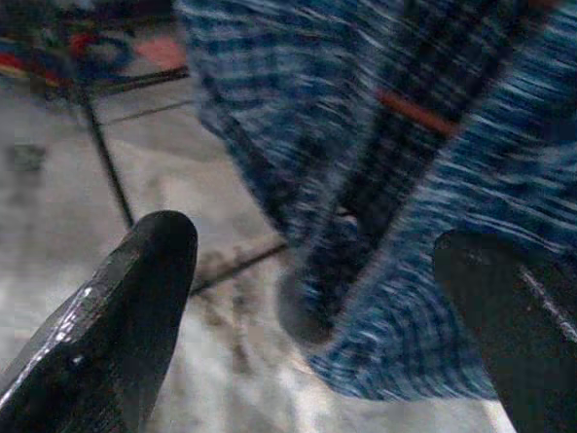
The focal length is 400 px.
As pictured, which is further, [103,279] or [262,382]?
[262,382]

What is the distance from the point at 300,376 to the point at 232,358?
0.452 feet

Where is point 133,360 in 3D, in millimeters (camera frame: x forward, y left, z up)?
(66, 26, -24)

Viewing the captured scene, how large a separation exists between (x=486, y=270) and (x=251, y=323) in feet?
2.571

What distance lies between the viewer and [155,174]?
1.035 meters

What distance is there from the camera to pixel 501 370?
0.073 m

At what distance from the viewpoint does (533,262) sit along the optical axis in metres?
0.073

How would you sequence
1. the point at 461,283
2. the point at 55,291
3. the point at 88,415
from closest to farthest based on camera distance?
the point at 88,415 → the point at 461,283 → the point at 55,291

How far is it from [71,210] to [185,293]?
37.92 inches

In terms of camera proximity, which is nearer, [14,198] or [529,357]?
[529,357]

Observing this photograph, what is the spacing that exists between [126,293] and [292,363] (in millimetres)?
777

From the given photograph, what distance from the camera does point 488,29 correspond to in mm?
171

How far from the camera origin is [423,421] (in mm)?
747

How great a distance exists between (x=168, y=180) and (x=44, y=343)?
3.335 feet

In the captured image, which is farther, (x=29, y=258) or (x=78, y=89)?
(x=29, y=258)

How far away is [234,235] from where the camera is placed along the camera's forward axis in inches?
37.37

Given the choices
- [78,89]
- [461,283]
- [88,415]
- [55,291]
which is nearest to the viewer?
[88,415]

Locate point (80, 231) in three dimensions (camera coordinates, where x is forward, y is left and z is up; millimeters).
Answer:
(902, 470, -33)

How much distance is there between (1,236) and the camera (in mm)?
873

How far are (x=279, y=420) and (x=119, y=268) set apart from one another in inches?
29.20

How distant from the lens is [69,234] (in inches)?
35.19

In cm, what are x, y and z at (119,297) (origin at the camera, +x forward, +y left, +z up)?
(6.3, 2.7, -1.3)

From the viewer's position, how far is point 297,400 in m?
0.744
